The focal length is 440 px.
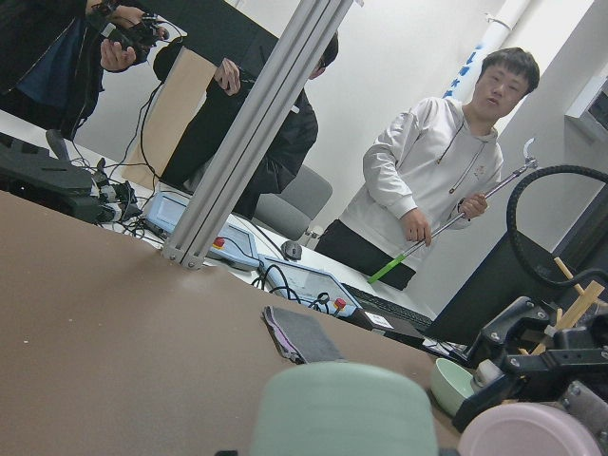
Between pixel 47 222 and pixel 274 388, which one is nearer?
pixel 274 388

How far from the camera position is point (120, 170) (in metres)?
1.260

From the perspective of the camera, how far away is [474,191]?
1.798m

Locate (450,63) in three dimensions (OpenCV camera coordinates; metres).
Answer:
(0.945, -1.083, 2.855)

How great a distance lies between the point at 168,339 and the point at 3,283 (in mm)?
188

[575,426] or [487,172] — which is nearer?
[575,426]

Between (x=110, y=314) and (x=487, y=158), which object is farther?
(x=487, y=158)

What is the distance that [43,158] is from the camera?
75.5cm

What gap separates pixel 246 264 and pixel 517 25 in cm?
236.6

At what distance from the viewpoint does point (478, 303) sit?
1.080 metres

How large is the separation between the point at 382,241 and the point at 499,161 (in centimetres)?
57.9

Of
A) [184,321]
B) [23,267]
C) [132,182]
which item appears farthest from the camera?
[132,182]

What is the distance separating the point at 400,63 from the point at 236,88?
1.812m

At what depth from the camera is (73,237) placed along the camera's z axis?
24.71 inches

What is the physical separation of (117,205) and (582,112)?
2443mm

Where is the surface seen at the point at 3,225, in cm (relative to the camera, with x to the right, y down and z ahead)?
(-38.3, -0.6, 56.0)

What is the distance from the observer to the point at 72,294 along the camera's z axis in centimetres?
51.9

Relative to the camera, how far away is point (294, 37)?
0.640m

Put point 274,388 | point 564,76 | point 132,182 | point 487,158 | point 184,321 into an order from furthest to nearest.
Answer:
point 564,76 > point 487,158 > point 132,182 > point 184,321 > point 274,388

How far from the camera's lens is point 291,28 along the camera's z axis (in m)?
0.638

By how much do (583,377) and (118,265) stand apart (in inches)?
22.27

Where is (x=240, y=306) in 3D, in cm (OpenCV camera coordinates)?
(-10.4, 12.4, 72.3)

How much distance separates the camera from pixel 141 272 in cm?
64.5
